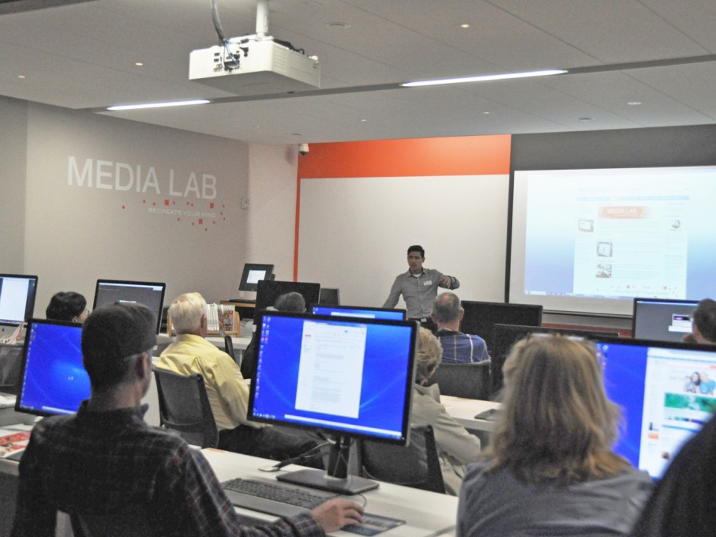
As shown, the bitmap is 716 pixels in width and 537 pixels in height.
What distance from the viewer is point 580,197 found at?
29.5 feet

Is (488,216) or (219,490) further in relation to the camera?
(488,216)

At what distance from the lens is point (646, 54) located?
5.43 meters

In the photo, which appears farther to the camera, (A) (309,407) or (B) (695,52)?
(B) (695,52)

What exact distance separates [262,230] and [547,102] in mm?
5043

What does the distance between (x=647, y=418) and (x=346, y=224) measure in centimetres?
898

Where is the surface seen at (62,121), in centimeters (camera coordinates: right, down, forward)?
(-302, -151, 853)

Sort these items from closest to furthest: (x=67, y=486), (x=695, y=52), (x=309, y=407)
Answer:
(x=67, y=486)
(x=309, y=407)
(x=695, y=52)

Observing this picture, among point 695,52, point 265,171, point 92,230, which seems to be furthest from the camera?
point 265,171

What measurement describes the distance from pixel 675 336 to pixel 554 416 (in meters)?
3.99

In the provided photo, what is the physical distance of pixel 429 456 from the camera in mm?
2699

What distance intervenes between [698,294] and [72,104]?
649cm

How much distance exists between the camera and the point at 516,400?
168 cm

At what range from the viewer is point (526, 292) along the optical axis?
9352 mm

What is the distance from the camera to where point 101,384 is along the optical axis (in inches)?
74.3

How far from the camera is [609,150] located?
8.95 meters

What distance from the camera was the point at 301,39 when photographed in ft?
17.6

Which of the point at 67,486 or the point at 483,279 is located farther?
the point at 483,279

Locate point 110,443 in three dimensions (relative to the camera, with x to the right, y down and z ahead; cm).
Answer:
(-53, 38, 179)

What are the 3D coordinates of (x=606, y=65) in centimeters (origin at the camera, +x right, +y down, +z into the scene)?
(174, -141, 582)

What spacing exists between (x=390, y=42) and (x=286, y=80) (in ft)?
2.85

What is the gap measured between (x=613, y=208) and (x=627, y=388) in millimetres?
6955

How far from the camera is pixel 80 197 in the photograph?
344 inches
